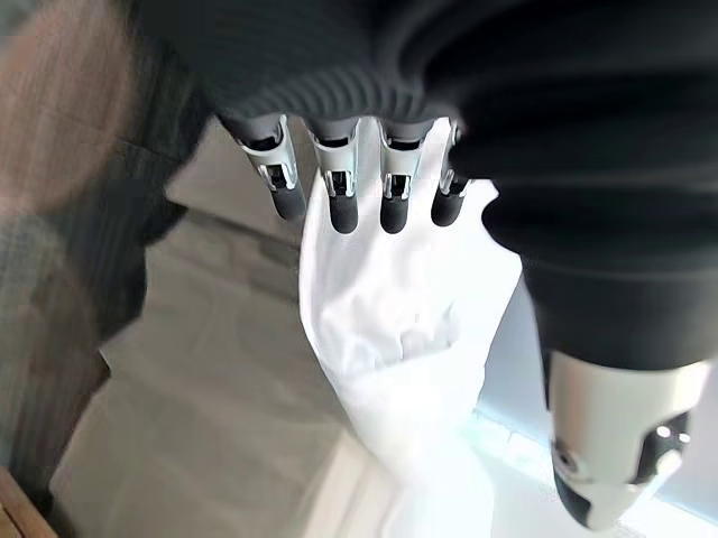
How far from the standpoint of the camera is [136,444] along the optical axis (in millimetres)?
476

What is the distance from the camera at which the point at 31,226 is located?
48.4 cm

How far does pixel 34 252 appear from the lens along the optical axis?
499 mm

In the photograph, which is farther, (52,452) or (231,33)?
(52,452)

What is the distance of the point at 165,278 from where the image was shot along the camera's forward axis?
426 millimetres

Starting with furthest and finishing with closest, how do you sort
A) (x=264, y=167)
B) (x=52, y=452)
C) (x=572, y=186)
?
(x=52, y=452) → (x=264, y=167) → (x=572, y=186)

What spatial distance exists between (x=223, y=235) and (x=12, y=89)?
0.320 m

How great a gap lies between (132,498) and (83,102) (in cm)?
54.3

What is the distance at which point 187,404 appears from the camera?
42.9 centimetres

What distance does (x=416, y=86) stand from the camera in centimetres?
6.3

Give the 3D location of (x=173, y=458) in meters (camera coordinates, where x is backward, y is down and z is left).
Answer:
(-0.453, 0.219, 0.249)

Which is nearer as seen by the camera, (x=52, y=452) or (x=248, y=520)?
(x=248, y=520)

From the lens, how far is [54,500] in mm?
548

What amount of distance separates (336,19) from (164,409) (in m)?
0.509

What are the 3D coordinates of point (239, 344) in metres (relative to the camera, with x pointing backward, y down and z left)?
(-0.400, 0.063, 0.145)

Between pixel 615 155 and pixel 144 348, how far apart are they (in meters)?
0.519

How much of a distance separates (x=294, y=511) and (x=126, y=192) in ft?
1.740

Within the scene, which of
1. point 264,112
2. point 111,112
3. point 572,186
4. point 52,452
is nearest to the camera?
point 572,186

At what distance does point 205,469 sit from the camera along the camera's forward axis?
0.435 meters

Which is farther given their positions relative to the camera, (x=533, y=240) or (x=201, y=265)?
(x=201, y=265)

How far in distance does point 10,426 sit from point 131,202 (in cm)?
41.2

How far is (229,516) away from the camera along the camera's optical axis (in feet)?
1.407

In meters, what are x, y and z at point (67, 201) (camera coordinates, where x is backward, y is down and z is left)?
(-0.505, -0.127, 0.429)
